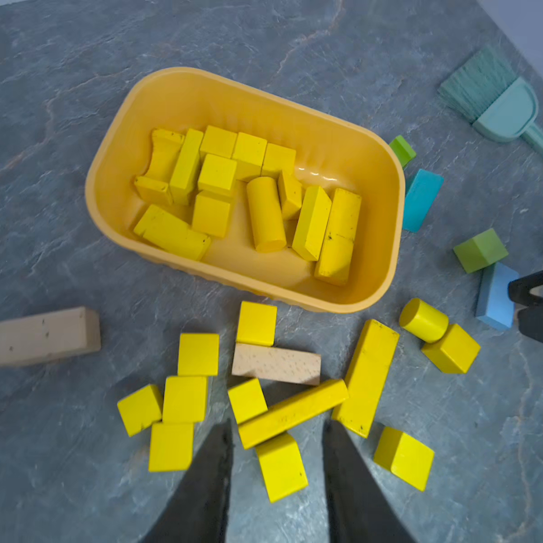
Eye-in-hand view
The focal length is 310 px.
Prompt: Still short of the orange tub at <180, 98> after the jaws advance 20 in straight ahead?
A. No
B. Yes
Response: A

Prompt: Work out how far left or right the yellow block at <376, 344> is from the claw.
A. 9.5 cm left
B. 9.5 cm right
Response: B

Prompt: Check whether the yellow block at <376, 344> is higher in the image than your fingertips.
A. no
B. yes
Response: B

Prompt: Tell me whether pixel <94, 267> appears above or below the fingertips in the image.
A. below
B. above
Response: B

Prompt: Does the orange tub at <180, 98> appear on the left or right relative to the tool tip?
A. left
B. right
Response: A

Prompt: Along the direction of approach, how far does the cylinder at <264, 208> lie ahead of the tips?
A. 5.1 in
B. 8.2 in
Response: B

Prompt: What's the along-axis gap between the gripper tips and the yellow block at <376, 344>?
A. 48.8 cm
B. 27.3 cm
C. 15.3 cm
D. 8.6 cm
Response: C

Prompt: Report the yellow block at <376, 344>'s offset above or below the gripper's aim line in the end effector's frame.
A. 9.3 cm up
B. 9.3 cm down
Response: B

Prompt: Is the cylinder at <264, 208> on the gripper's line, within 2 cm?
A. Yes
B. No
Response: A

